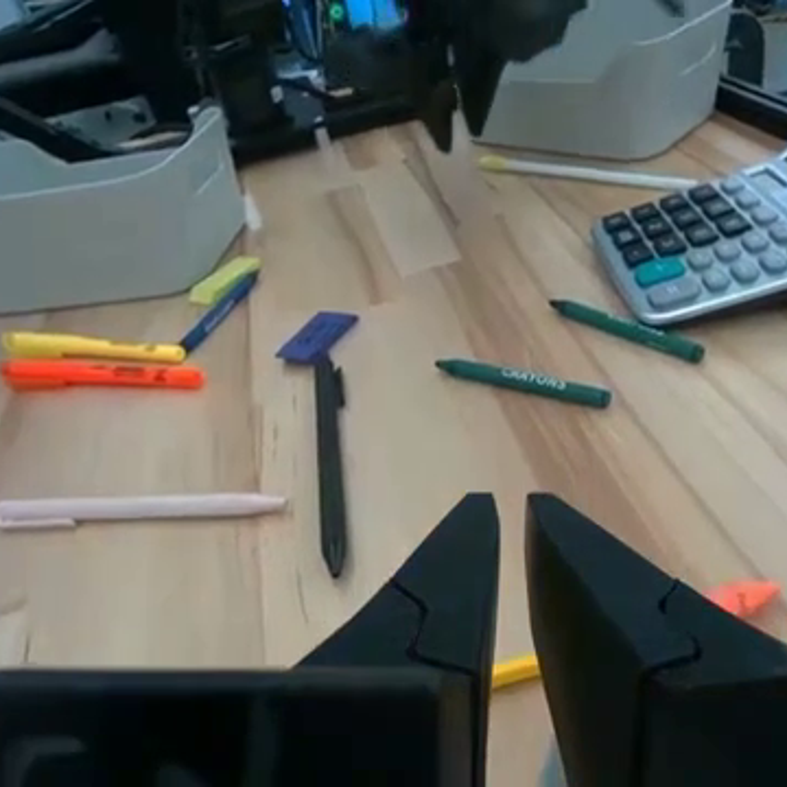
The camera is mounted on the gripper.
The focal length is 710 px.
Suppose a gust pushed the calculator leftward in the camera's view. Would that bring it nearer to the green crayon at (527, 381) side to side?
yes
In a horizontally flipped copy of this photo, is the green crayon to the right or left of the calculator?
right
